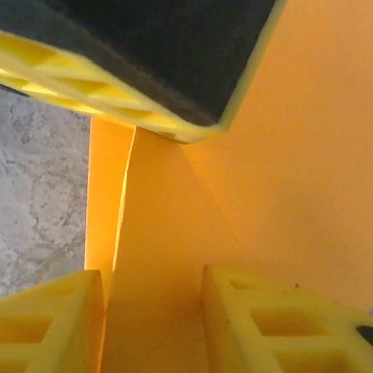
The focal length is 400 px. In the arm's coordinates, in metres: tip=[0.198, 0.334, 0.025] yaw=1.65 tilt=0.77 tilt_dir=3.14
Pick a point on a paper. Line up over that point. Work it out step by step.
Paper: at (329, 148)
Spot straight below the gripper: (151, 287)
Error right in the image ~ 0.053 m
Error up in the image ~ 0.036 m
Image right, in the arm's axes = (cos(yaw), sin(yaw)) = (cos(1.65), sin(1.65)) = (-0.079, 0.997)
Image up, in the arm's axes = (-sin(yaw), cos(yaw)) = (-0.997, -0.079)
Move = error right * image right + error up * image up = 0.053 * (-0.079, 0.997) + 0.036 * (-0.997, -0.079) = (-0.040, 0.050) m
Target = tip + move = (0.198, 0.334) + (-0.040, 0.050) = (0.158, 0.384) m
Distance to move = sqrt((-0.040)**2 + 0.050**2) = 0.064 m
Lined up already (within 0.02 m)? 0.064 >= 0.02, so no
